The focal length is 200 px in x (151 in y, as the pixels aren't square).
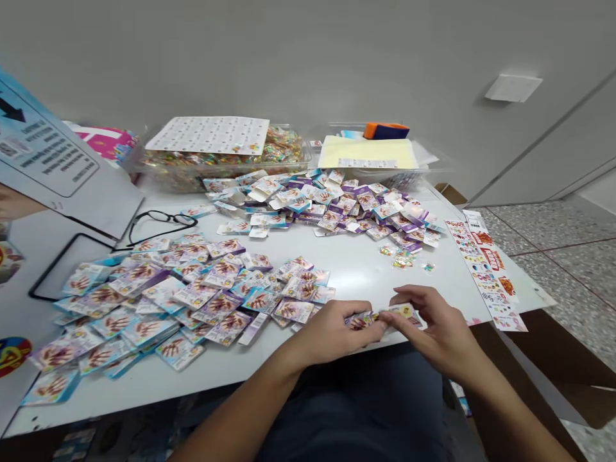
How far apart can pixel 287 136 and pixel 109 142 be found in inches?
18.14

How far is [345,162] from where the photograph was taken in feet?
1.764

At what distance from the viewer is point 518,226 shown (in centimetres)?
150.7

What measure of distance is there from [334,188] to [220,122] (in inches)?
16.06

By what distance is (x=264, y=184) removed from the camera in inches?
20.01

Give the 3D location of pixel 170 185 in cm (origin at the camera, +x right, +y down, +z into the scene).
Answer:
(-36.4, -16.5, 60.1)

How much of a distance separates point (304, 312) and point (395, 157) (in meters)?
0.558

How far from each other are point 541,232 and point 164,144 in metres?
2.500

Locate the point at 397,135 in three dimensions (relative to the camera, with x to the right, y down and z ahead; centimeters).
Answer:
(32.1, -45.2, 68.2)

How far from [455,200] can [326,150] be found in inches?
39.17

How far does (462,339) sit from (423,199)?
56.2cm

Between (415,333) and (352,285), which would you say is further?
(352,285)

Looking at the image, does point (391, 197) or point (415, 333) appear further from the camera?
point (391, 197)

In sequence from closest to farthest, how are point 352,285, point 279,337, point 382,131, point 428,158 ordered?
point 279,337, point 352,285, point 428,158, point 382,131

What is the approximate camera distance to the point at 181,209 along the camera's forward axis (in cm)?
57.6

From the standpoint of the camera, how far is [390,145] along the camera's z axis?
0.579 meters

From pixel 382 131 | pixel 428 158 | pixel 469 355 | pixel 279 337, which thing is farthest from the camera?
pixel 382 131

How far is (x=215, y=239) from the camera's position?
0.514 meters

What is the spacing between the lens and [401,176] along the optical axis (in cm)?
57.1

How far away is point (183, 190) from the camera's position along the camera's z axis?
2.022 feet

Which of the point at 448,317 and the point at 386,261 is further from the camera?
the point at 386,261

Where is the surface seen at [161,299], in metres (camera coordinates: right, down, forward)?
(-0.202, 0.128, 0.315)

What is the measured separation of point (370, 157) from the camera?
1.801 feet
